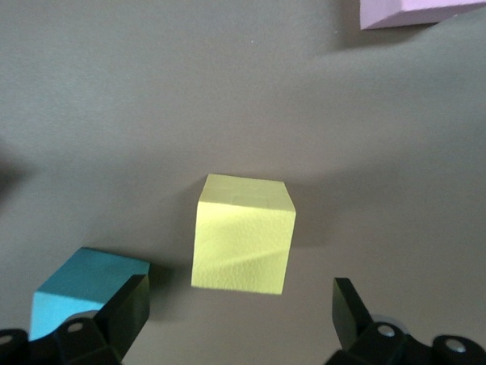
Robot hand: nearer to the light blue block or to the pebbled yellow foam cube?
The pebbled yellow foam cube.
